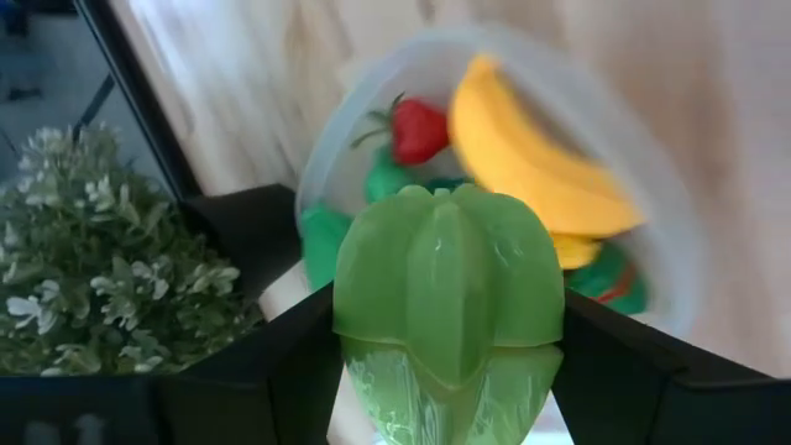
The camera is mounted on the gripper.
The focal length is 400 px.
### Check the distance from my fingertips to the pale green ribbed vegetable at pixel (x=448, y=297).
around 1.1 in

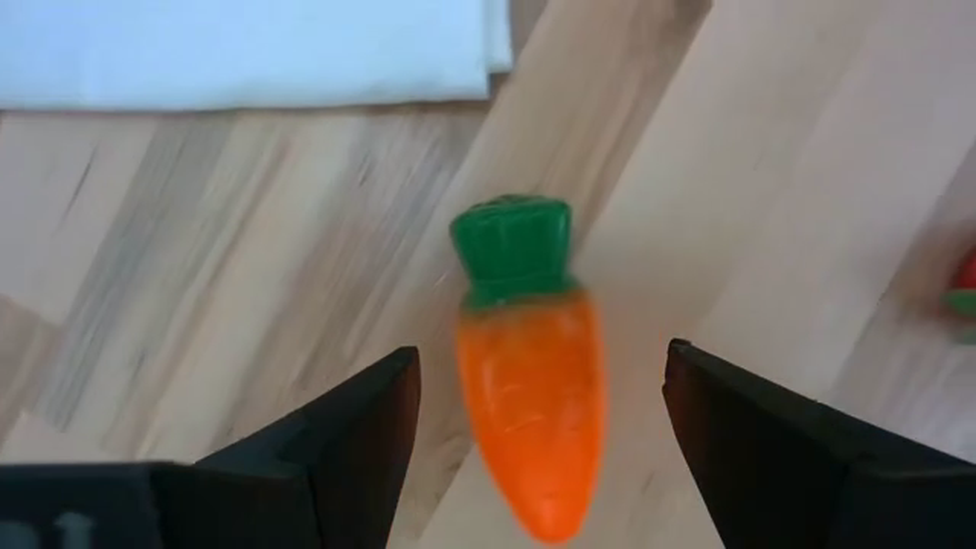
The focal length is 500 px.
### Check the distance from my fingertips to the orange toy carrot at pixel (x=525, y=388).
around 0.8 in

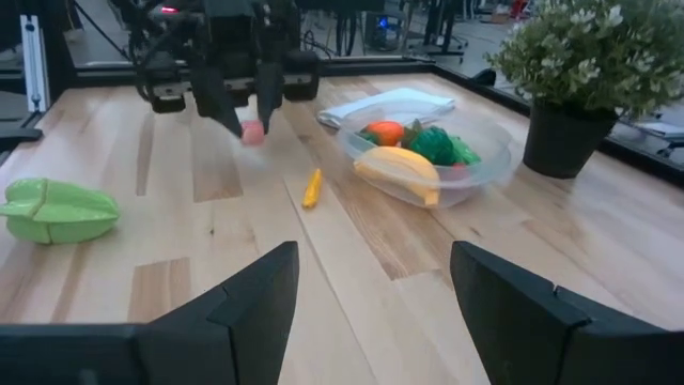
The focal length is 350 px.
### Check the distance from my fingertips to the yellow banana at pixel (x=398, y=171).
around 8.6 in

